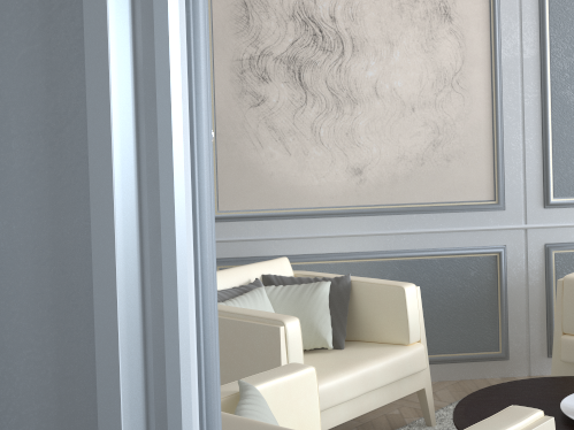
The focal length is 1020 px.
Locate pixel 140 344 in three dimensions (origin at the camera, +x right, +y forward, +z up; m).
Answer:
(-0.10, 0.74, -0.09)

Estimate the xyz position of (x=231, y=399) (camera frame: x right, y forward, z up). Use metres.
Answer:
(-0.13, 2.51, -0.44)

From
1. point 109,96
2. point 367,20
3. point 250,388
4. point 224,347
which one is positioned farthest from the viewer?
point 367,20

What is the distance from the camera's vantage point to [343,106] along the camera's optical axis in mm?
4359

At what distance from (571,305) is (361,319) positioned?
0.79 metres

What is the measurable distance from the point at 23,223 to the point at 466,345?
3961 mm

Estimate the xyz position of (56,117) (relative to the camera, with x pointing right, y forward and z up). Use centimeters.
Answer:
(-16, 71, 7)

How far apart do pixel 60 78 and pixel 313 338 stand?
3148 mm

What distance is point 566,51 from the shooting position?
4.39 m

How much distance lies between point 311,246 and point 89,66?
3.74 meters

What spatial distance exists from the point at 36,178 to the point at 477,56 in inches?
152

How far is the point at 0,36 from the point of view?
0.70 m

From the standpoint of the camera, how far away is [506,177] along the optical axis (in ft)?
14.6

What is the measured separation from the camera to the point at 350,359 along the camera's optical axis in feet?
12.0

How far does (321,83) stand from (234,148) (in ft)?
1.53

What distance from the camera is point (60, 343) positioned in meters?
0.73

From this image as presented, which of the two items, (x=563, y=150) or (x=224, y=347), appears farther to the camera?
(x=563, y=150)

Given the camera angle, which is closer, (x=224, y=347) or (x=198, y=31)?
(x=198, y=31)

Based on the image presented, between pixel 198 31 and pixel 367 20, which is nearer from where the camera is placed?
pixel 198 31

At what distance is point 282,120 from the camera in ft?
14.3

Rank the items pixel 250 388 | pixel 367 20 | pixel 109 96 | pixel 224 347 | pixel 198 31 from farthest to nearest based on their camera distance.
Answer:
pixel 367 20 > pixel 224 347 > pixel 250 388 > pixel 198 31 > pixel 109 96

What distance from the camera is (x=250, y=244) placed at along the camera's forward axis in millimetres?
4402

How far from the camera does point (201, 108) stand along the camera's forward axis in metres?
0.80
